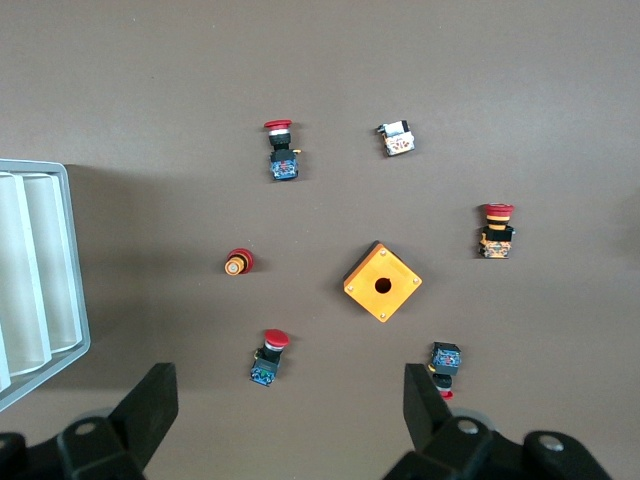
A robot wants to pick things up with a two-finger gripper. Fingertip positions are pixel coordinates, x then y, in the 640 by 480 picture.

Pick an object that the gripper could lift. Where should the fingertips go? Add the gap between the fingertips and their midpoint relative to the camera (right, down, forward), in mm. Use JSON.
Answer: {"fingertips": [[265, 153], [303, 148]], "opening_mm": 52, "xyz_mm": [-53, -128, 532]}

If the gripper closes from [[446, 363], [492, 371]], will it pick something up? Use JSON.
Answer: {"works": false, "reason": "finger_hits_object"}

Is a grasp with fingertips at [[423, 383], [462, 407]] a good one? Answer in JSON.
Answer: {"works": false, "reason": "slips"}

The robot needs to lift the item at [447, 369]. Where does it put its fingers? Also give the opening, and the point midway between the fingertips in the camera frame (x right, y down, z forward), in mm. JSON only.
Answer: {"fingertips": [[418, 360], [464, 366]], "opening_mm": 69, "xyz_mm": [177, 178, 580]}

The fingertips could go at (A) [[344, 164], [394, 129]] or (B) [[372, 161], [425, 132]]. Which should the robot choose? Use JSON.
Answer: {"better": "B", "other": "finger_hits_object"}

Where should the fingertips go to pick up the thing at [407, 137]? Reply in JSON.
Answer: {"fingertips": [[382, 117], [407, 160]]}

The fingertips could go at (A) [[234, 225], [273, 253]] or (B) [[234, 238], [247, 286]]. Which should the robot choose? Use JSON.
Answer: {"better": "B", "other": "misses"}

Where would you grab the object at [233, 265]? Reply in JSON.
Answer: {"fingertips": [[225, 280], [254, 243]]}

